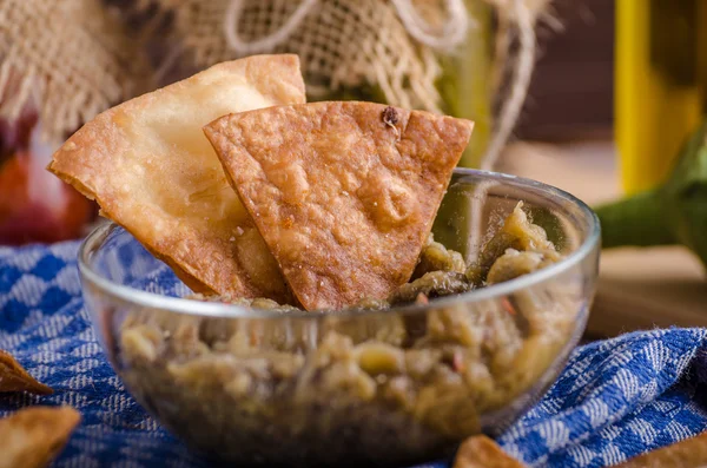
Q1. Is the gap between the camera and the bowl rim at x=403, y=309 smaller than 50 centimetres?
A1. Yes

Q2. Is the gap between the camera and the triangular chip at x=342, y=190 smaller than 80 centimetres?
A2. Yes

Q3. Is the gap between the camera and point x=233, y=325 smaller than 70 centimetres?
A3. Yes

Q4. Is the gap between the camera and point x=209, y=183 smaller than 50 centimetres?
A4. Yes

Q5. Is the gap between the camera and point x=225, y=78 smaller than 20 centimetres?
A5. No

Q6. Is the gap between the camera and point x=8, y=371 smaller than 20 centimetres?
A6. No

